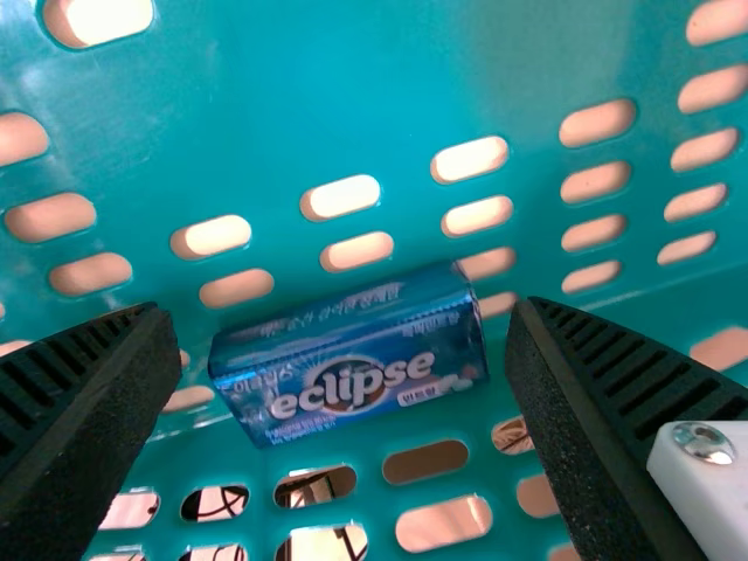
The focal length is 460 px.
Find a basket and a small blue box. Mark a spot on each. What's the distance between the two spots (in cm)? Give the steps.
Basket: at (552, 145), depth ≈ 13.0 cm
Small blue box: at (390, 345), depth ≈ 12.8 cm
Gap in the image plane ≈ 7.3 cm
Depth gap = 13.0 - 12.8 = 0.2 cm
Straight-line distance = √(gap in the image plane² + depth gap²) = √(7.3² + 0.2²) = 7.3 cm
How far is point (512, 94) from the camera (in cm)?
12.1
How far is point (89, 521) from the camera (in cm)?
8.1
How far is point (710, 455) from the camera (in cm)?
6.0
